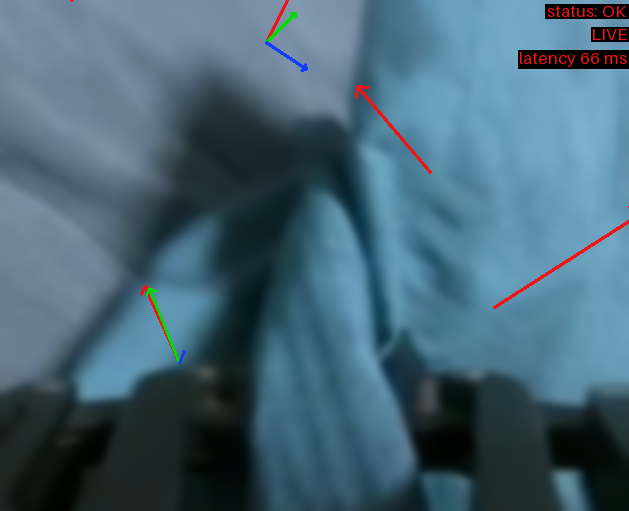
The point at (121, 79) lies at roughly 303 mm from the camera.
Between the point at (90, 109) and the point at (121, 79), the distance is 28 mm.
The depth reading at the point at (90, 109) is 283 mm.
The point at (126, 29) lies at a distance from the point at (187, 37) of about 38 mm.
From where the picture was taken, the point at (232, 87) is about 345 mm away.
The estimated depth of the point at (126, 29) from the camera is 320 mm.
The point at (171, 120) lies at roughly 309 mm from the camera.
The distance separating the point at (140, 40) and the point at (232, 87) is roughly 54 mm.
